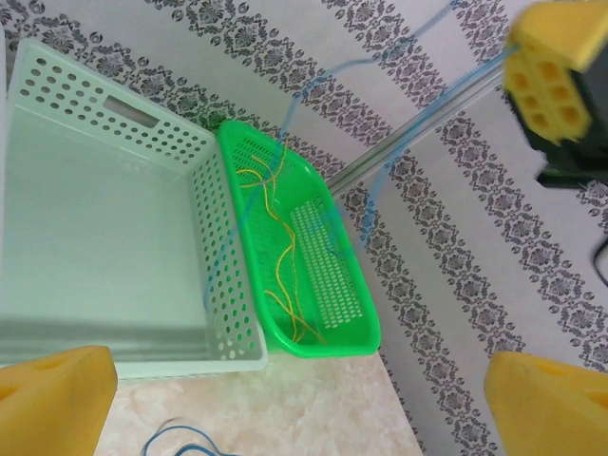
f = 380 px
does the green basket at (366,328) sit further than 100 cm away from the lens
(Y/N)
N
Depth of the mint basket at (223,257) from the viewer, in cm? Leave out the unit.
46.8
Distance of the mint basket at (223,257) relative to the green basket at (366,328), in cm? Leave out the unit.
25.8
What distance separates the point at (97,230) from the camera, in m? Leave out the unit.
0.410
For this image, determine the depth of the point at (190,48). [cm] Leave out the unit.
48.7
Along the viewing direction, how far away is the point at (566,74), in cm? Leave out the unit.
16.3
